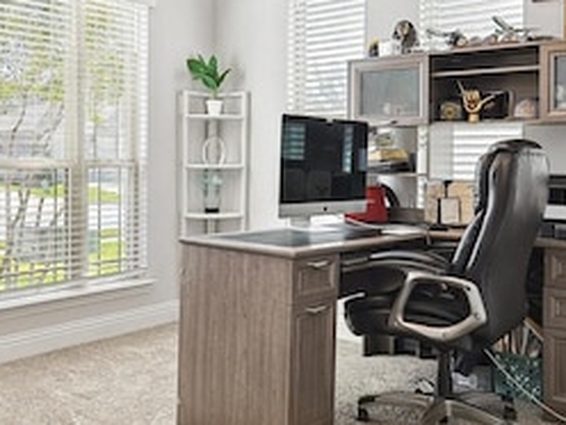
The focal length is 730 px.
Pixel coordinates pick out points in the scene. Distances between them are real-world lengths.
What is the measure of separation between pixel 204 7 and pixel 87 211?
5.61 feet

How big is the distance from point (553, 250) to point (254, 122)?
242 cm

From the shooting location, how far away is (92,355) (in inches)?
164

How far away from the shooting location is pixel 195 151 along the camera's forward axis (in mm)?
5045

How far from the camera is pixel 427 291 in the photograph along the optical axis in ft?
9.86

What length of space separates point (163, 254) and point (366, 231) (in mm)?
1917

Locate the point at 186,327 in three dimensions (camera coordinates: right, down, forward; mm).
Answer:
(-407, 473, 3066)

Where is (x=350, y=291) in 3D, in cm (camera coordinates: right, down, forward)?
(29, 34, 327)

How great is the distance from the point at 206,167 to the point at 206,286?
6.83 ft

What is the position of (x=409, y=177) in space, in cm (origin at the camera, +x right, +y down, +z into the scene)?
(72, -21, 418)

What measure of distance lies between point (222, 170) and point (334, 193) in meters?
1.74

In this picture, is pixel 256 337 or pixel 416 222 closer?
pixel 256 337

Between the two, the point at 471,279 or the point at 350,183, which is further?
the point at 350,183

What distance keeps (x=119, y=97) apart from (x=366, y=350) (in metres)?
2.18

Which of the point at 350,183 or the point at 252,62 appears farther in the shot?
the point at 252,62

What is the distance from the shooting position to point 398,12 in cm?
429

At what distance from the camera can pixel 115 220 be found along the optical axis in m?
4.67

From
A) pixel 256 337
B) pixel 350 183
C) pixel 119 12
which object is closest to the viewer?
pixel 256 337

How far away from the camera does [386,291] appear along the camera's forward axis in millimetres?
3122

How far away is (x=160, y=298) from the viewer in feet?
16.3

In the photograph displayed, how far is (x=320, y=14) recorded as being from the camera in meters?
4.67

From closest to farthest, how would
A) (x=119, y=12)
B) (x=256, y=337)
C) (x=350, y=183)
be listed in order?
(x=256, y=337)
(x=350, y=183)
(x=119, y=12)

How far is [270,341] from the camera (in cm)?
277
